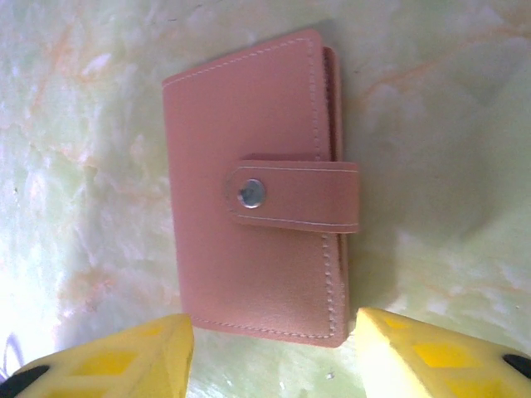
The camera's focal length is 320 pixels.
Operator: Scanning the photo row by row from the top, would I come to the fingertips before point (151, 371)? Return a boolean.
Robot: True
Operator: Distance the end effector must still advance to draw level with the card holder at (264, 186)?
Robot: 0.8 inches
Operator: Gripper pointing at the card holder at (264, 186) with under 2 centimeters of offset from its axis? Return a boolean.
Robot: False
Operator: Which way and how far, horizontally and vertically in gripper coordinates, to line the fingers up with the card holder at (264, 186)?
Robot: Left: 0.1 inches, then up: 1.4 inches
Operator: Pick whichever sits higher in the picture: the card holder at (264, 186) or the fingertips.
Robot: The card holder at (264, 186)
